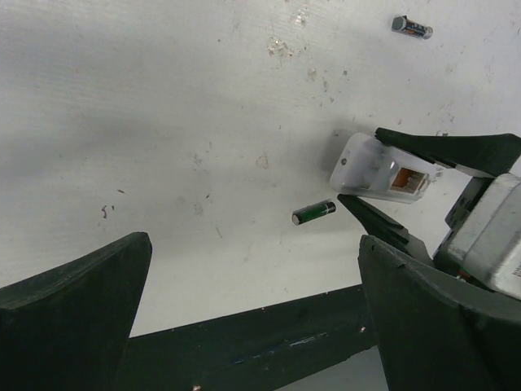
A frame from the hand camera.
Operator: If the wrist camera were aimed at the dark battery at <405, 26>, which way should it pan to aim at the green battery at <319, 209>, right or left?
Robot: left
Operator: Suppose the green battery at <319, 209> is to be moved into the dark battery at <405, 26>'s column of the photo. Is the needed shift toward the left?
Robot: no
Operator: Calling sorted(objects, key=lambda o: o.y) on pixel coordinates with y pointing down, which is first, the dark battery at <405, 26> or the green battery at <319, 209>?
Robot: the dark battery
